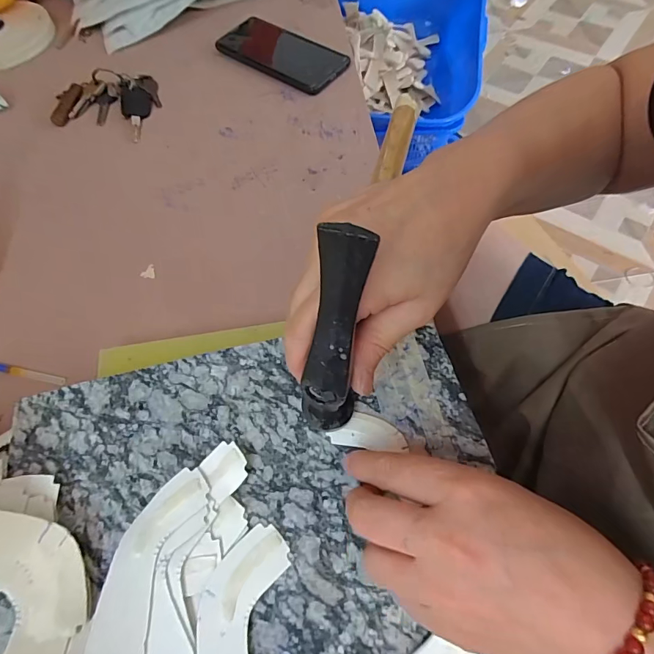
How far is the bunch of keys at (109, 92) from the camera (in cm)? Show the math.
Edges: (57, 94), (152, 112)
Physical span ≈ 11.1 cm
Apparent span = √((152 − 57)² + (112 − 94)²) = 97 px
Focal length ≈ 410 px
Distance = focal length × physical span ÷ apparent span = 410 × 11.1 ÷ 97 = 46.9 cm
